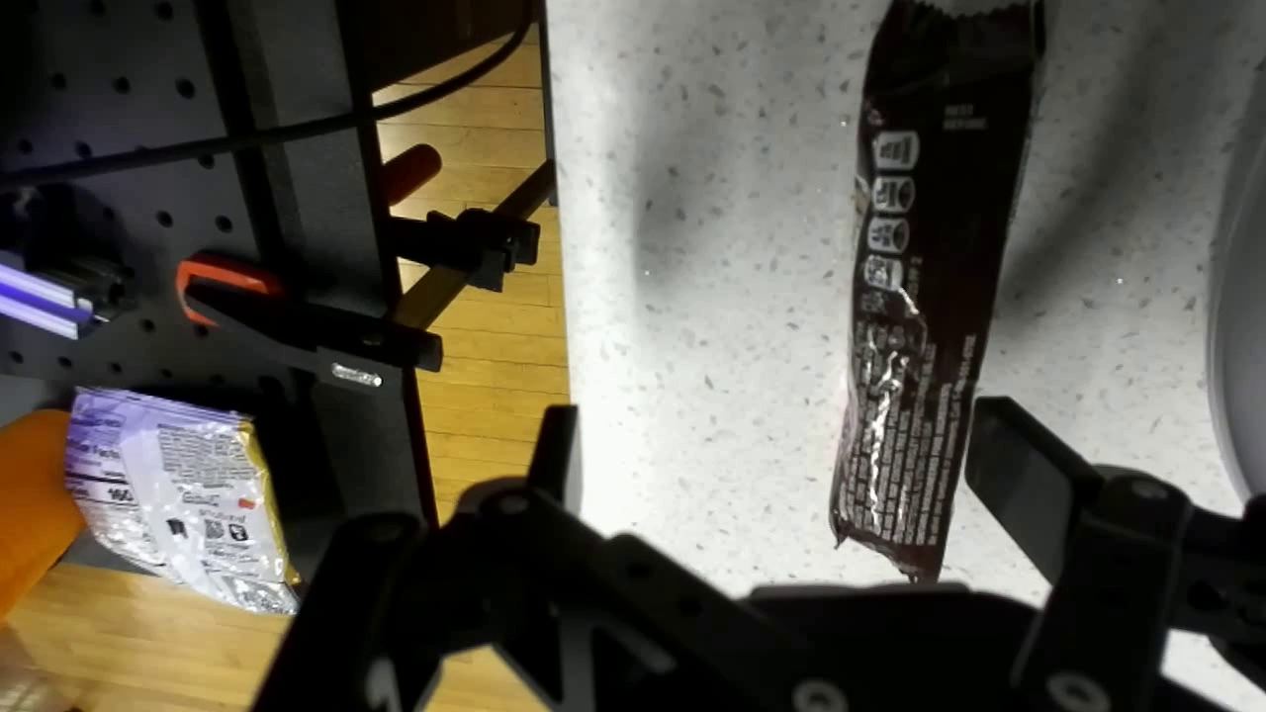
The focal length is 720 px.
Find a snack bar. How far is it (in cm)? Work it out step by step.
Location: (915, 345)
Edge pixels: (853, 271), (996, 294)
Apparent size = sqrt((996 - 853)**2 + (294 - 271)**2) = 145 px
Real size ~ 2.9 cm
Depth = focal length * real size / apparent size = 720 * 2.9 / 145 = 14.4 cm
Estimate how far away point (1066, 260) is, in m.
0.17
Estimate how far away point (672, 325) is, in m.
0.19
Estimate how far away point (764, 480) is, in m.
0.22
